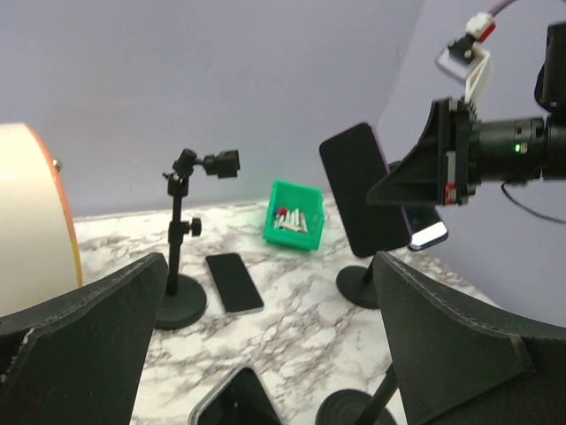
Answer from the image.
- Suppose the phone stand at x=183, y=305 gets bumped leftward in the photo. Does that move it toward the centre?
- no
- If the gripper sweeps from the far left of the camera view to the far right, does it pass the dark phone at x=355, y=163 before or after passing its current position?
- after
